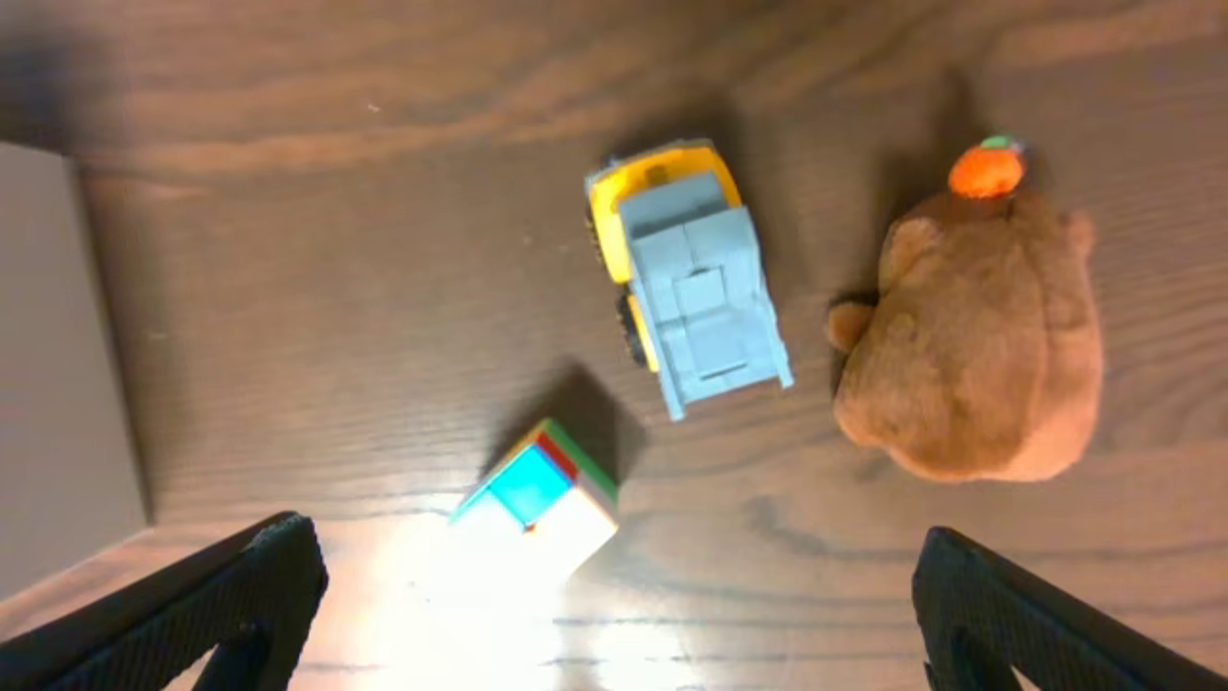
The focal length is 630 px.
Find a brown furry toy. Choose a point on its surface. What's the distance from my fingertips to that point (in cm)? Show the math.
Where the fingertips would meet: pixel (607, 571), depth ≈ 9.5 cm
Brown furry toy: pixel (973, 367), depth ≈ 20.7 cm
Ahead = object depth - fingertip depth = 20.7 - 9.5 = 11.2 cm
Right of the fingertips ≈ 12.2 cm
Down from the fingertips ≈ -2.7 cm
Straight-line distance = √(ahead² + right² + down²) = √(11.2² + 12.2² + (-2.7)²) = 16.8 cm
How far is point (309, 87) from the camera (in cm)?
28.6
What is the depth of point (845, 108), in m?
0.28
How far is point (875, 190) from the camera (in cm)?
27.9
